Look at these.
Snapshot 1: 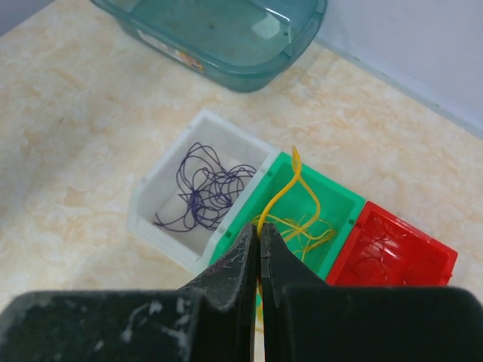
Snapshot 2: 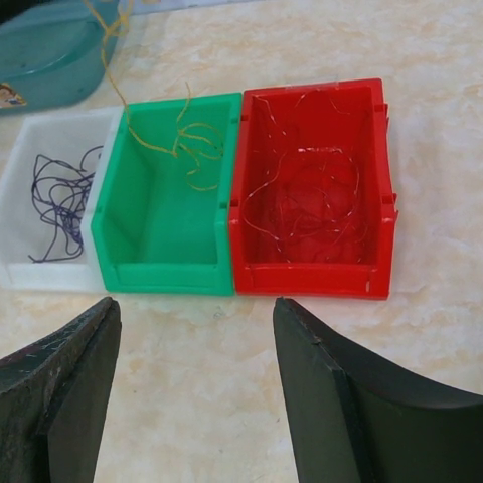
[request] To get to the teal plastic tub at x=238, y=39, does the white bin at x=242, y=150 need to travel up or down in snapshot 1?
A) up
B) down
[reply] A
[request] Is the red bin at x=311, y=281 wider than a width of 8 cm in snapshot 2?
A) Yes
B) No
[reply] A
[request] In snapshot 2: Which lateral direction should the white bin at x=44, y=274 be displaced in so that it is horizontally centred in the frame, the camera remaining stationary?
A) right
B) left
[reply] A
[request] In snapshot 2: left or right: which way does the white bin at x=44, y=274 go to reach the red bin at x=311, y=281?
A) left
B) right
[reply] B
